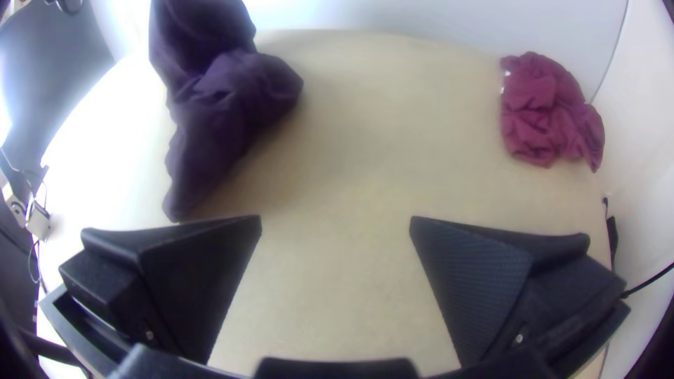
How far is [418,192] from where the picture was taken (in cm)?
21.8

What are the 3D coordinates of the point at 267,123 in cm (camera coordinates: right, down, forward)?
(-8.3, -4.4, 27.9)

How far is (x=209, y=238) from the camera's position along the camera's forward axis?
0.217 feet

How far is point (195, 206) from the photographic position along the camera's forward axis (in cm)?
21.9

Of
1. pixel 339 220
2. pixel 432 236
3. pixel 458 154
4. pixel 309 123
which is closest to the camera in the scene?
pixel 432 236

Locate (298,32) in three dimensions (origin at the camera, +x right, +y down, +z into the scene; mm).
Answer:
(-88, -285, 478)

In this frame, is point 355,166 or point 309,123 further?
point 309,123

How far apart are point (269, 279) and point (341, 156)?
141mm

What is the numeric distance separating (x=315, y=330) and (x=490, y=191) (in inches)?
8.17

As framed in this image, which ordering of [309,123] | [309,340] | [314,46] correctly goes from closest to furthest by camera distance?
[309,340] → [309,123] → [314,46]

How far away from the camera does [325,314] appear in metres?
0.157

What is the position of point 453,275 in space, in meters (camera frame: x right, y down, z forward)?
(0.041, 0.040, 0.071)

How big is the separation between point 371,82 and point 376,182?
0.168 meters

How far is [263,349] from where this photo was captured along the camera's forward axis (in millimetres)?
138

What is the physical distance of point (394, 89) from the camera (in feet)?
1.045

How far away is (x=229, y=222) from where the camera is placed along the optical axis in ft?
0.267

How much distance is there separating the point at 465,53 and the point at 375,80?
221 millimetres

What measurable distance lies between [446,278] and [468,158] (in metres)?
0.197

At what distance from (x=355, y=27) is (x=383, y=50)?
0.729ft

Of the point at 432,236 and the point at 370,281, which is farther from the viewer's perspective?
the point at 370,281

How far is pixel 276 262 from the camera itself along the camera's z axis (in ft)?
0.607

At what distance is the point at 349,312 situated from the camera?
15.7 centimetres

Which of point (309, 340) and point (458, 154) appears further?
point (458, 154)
